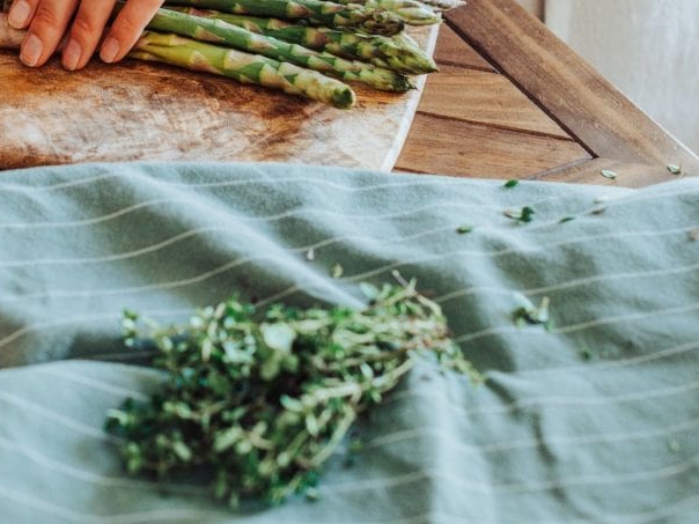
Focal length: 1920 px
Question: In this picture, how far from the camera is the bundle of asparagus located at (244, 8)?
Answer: 79.1 centimetres

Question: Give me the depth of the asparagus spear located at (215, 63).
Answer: 76.5 centimetres

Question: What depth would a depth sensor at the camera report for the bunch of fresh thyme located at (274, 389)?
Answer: 57.8 centimetres

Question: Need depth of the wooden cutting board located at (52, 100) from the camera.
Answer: 75.3 centimetres

